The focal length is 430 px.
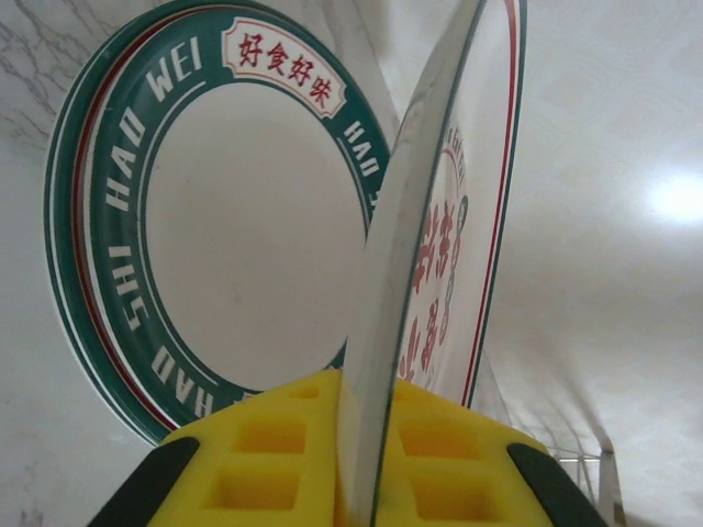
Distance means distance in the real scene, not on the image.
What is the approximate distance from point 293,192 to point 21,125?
0.340 ft

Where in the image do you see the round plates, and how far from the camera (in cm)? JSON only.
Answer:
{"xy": [254, 220], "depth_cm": 18.2}

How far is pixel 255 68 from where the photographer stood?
0.176 metres

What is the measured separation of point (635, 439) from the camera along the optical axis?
18.93 inches

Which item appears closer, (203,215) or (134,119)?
(134,119)

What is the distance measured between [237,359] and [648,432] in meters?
0.496

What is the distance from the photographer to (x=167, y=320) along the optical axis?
13.9 centimetres

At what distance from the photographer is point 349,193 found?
237 mm

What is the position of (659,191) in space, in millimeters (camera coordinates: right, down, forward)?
(218, -49, 299)

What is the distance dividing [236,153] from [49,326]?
8.9cm

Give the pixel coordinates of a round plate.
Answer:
(439, 253)

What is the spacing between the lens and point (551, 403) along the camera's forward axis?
50.0cm

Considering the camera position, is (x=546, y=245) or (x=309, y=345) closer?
(x=309, y=345)

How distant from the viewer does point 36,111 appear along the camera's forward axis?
13.7 cm

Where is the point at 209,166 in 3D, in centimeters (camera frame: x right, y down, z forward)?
(-5.2, -3.5, 15.9)

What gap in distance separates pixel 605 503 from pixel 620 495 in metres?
0.025

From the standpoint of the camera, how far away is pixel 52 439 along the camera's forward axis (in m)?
0.135

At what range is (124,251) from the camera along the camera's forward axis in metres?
0.125

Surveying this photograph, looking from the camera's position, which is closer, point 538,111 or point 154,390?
point 154,390
